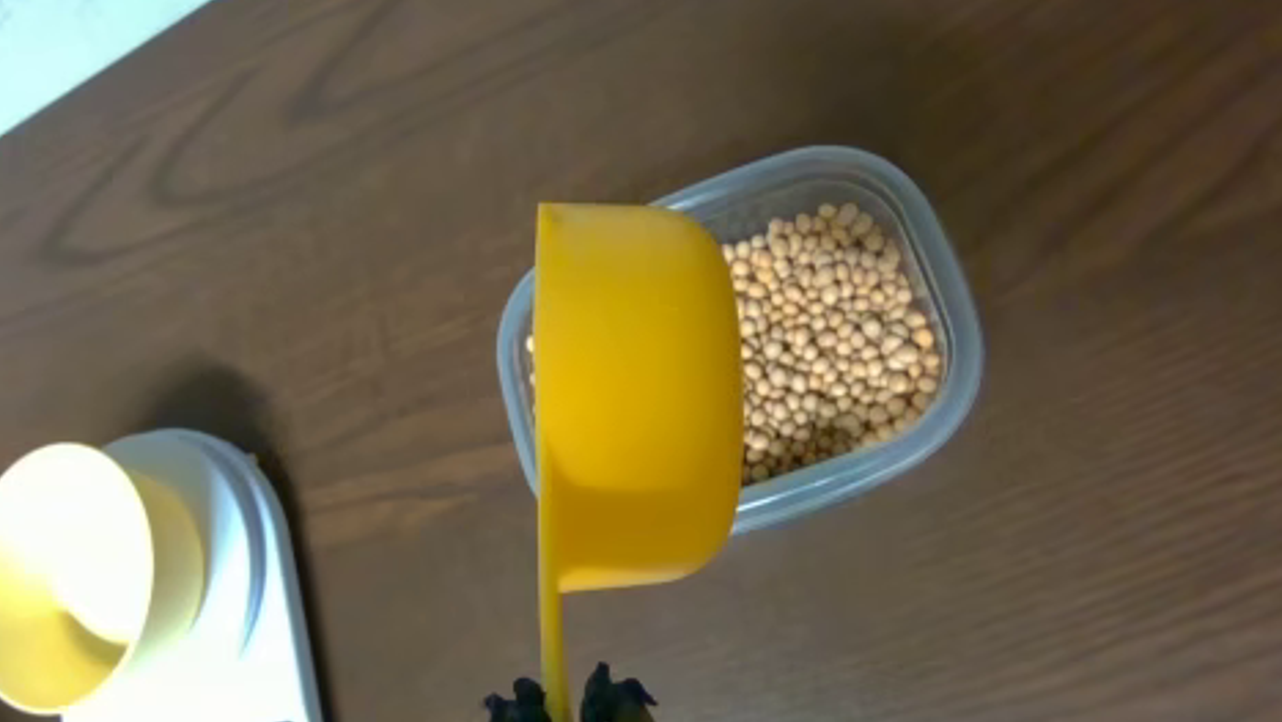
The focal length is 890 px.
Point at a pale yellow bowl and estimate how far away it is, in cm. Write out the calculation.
Location: (86, 550)
Endpoints: (5, 471), (130, 665)
Apparent size = sqrt((130 - 5)**2 + (665 - 471)**2) = 231 px
True size ~ 10.8 cm
Distance = focal length * true size / apparent size = 890 * 10.8 / 231 = 41.6 cm
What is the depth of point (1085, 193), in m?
0.336
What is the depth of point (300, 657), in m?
0.414
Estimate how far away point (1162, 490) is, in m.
0.311
